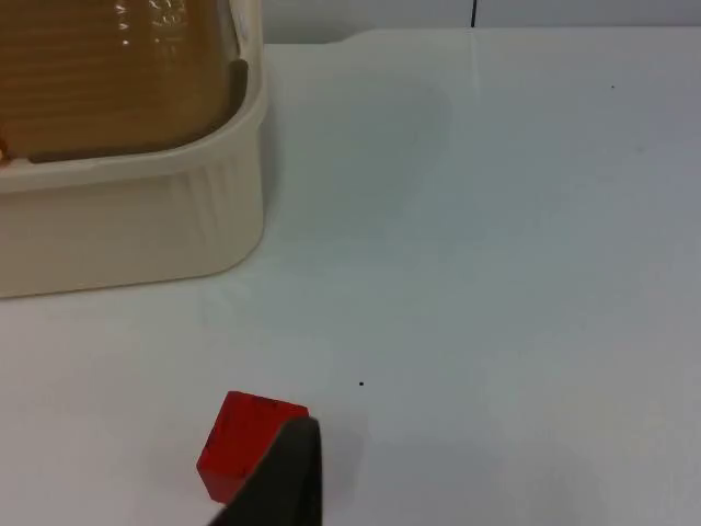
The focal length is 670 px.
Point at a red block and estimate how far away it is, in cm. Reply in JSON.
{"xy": [249, 422], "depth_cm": 37.8}
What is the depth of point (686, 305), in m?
0.49
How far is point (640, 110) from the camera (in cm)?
63.5
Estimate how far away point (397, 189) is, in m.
0.58
